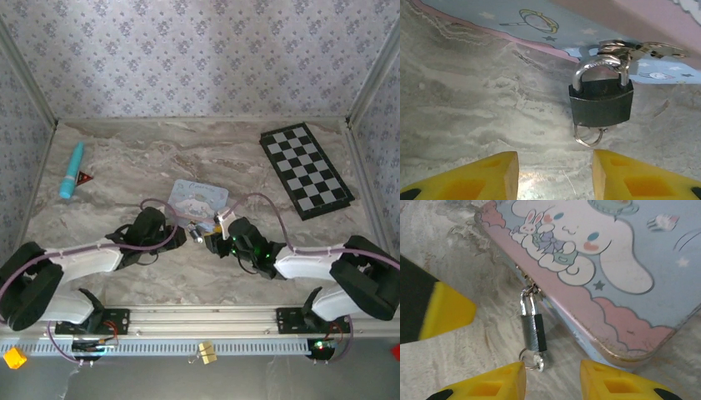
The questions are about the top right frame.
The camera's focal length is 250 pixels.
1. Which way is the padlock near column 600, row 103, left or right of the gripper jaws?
Right
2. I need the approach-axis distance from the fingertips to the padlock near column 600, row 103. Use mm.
29 millimetres
